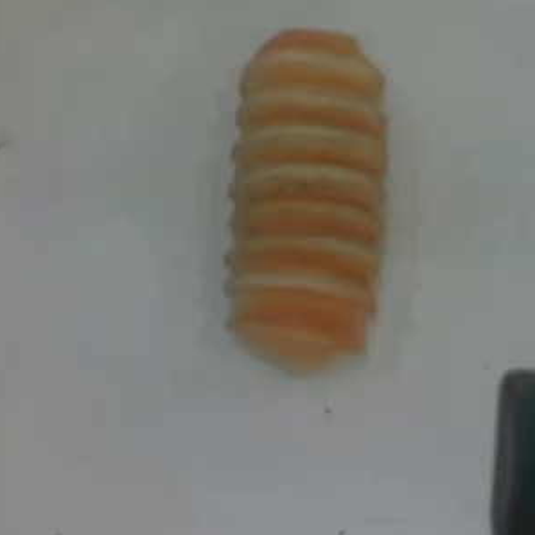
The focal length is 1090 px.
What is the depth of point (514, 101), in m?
0.488
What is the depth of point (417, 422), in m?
0.426
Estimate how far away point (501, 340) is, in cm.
44.0
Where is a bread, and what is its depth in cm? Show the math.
Pixel: (313, 128)
Opposite edges: (233, 195), (382, 203)
Size in the image = √((382 − 233)² + (203 − 195)²) = 149 px
Actual size ≈ 6.0 cm
Depth = focal length × actual size / size in the image = 1090 × 6.0 / 149 = 43.9 cm
